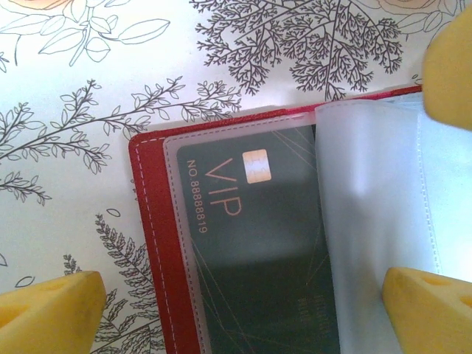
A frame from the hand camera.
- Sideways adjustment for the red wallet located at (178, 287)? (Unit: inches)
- The left/right gap between the gripper fingers and the red wallet located at (178, 287) measures 0.9 in left.
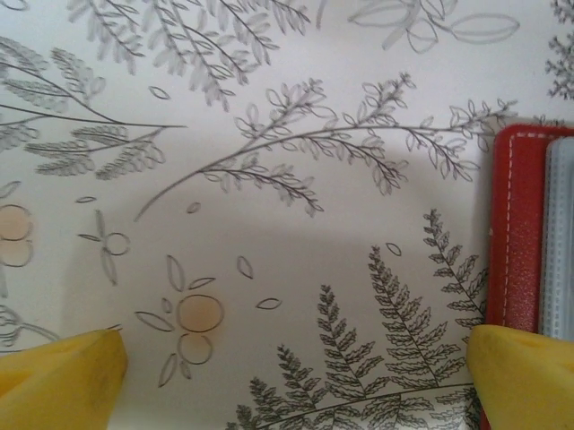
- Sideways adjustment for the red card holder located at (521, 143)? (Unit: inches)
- The left/right gap between the gripper fingers and the red card holder located at (521, 143) measures 2.5 in right.
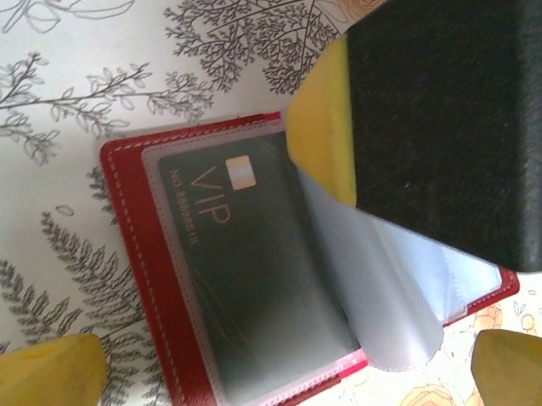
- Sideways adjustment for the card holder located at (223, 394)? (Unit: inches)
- The left/right gap between the gripper fingers and the card holder located at (223, 394) measures 0.9 in left.
